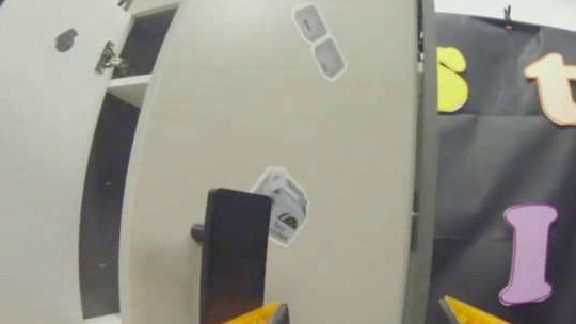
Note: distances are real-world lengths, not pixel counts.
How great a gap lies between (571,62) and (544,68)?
0.110m

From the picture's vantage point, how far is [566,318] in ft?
1.848

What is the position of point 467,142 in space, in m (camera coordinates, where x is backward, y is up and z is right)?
(-0.771, 0.060, 0.447)

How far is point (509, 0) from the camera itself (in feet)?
2.939

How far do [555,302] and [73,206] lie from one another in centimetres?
106.7

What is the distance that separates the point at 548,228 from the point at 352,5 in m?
0.769

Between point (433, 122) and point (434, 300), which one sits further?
point (434, 300)

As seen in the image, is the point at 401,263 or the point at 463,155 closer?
the point at 401,263

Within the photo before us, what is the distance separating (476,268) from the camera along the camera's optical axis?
684 mm

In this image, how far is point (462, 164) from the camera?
29.87 inches

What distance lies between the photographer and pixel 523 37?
0.834 metres

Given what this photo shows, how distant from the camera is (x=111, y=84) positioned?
1.697ft

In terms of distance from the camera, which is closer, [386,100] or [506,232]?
[386,100]

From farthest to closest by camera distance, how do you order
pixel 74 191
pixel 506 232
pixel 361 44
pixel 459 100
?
1. pixel 459 100
2. pixel 506 232
3. pixel 74 191
4. pixel 361 44

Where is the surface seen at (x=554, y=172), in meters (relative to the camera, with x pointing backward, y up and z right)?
(-0.669, -0.024, 0.663)

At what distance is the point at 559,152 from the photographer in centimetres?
67.5

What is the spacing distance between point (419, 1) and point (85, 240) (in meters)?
0.636

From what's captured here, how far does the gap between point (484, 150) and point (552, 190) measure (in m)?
0.217

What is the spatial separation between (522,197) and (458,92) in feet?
1.212

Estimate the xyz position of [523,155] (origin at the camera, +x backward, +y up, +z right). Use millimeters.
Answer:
(-706, 25, 581)

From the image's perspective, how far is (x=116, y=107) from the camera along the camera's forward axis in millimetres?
560

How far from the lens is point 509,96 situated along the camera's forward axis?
2.571 feet

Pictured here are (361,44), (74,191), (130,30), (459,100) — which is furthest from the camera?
(459,100)
